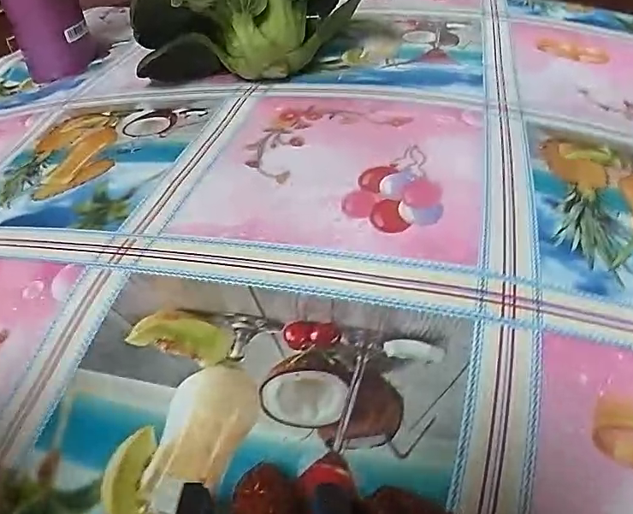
**Question:** For this photo, is the spot at pixel <57, 192> or the spot at pixel <83, 455> closer to the camera?
Options: the spot at pixel <57, 192> | the spot at pixel <83, 455>
**Answer:** the spot at pixel <83, 455>

**Question:** For this photo, is the spot at pixel <70, 503> or the spot at pixel <27, 326> closer to the camera?
Options: the spot at pixel <70, 503> | the spot at pixel <27, 326>
**Answer:** the spot at pixel <70, 503>

**Question:** For this photo, is the spot at pixel <570, 438> or the spot at pixel <546, 57> closer to the camera?
Options: the spot at pixel <570, 438> | the spot at pixel <546, 57>
**Answer:** the spot at pixel <570, 438>

**Question:** In this picture, how far from the camera is the spot at pixel <555, 67>?
Options: 605 millimeters | 314 millimeters | 1165 millimeters
**Answer:** 314 millimeters

**Question:** how far apart the spot at pixel <555, 67> and the spot at pixel <57, 192>
Options: 1017 millimeters | 565 millimeters | 314 millimeters
**Answer:** 314 millimeters

